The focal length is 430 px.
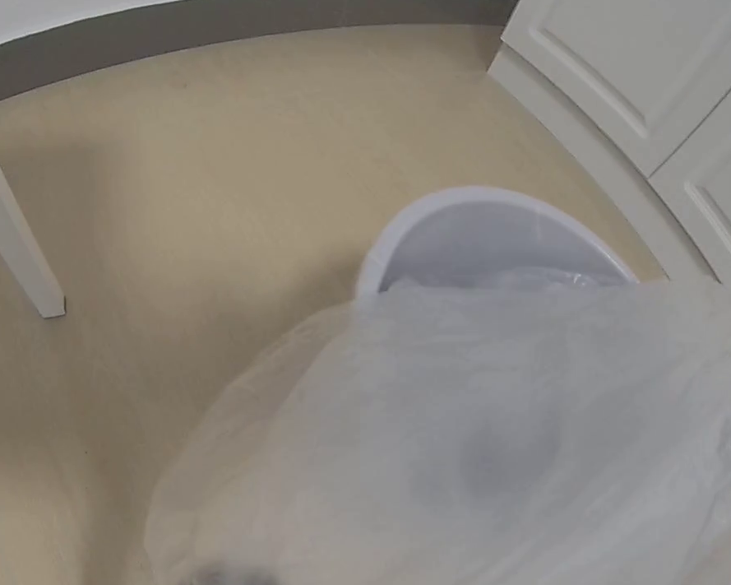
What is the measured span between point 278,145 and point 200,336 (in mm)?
319

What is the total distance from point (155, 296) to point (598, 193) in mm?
809

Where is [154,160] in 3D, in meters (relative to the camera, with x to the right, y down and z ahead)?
(-0.267, -0.184, 0.509)

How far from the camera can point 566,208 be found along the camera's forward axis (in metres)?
0.744

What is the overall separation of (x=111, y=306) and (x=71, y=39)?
18.27 inches

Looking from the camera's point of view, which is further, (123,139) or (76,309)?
(123,139)

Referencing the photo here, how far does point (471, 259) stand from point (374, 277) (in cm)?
8.7

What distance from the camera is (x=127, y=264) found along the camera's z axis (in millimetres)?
418

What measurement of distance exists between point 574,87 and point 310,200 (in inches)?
23.41

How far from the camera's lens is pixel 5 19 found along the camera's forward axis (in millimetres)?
408

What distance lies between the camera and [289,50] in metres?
0.745

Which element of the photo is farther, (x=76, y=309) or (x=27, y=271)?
(x=76, y=309)

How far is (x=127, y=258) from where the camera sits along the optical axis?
0.421 meters

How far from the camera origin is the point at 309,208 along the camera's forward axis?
1.786 feet

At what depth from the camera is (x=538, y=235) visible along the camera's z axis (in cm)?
29.2

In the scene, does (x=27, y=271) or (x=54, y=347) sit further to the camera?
(x=54, y=347)

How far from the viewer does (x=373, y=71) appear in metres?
0.781

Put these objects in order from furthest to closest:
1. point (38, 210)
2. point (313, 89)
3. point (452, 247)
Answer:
point (313, 89), point (38, 210), point (452, 247)

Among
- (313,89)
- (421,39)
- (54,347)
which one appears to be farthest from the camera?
(421,39)

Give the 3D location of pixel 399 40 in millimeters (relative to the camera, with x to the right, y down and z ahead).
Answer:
(98, -540, 890)

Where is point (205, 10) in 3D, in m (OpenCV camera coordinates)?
(-0.236, -0.490, 0.628)

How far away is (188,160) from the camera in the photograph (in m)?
0.526

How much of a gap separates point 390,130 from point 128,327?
510 millimetres
